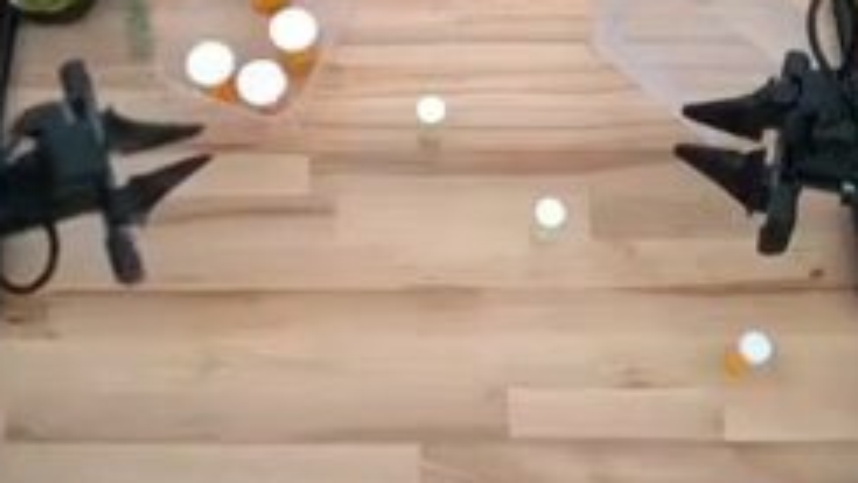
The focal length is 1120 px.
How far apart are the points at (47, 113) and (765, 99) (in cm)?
57.1
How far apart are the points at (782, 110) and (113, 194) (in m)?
0.549
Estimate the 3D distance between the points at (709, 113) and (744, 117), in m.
0.029
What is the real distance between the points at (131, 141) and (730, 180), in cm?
48.8
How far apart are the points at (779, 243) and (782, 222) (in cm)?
2.7
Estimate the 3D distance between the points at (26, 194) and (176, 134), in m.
0.126
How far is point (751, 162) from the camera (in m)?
0.881
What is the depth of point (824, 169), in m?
0.883
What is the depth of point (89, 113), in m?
0.912
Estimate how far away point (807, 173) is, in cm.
89.0
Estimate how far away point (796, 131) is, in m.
0.929
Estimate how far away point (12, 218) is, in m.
0.860
